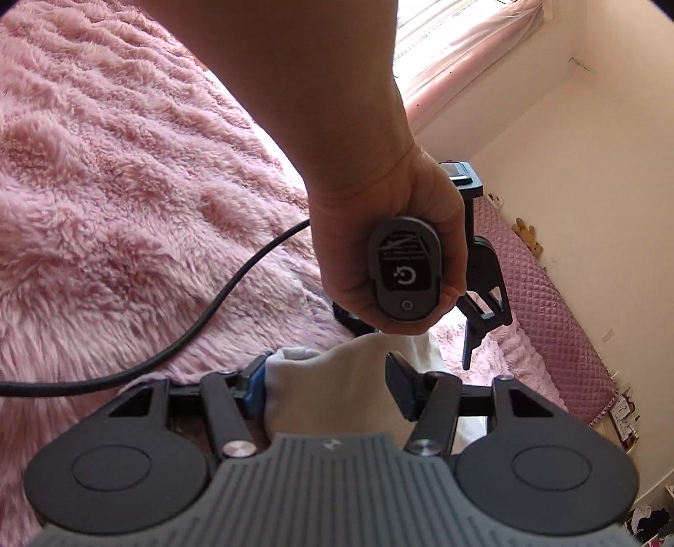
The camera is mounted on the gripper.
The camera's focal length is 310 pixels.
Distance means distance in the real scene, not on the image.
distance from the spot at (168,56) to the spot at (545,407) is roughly 53.4 cm
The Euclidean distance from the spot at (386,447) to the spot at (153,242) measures 12.8 cm.
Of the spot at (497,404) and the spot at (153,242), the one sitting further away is the spot at (153,242).
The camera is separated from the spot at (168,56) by 32.3 cm.
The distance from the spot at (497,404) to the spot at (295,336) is 12.5 cm.
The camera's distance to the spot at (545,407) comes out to 6.6 cm.
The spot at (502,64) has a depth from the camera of 134.0 cm.
